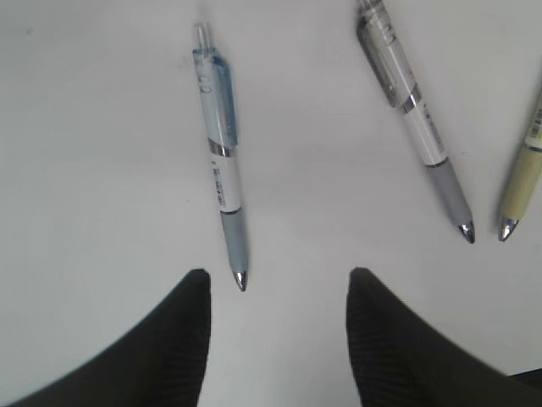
In this image, how far are the gripper's fingertips from the white pen at (377,36) (m)?
Answer: 0.128 meters
